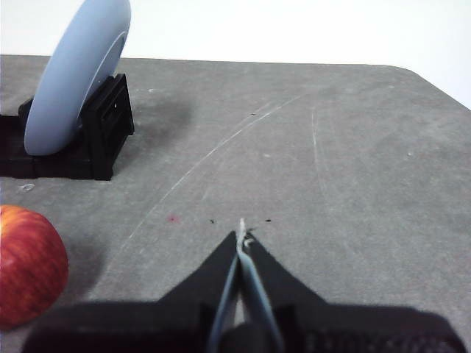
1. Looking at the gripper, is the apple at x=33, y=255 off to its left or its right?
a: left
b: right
a
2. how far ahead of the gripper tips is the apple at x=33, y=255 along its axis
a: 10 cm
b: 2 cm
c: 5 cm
c
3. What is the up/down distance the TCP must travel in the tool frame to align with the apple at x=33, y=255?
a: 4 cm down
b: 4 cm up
a
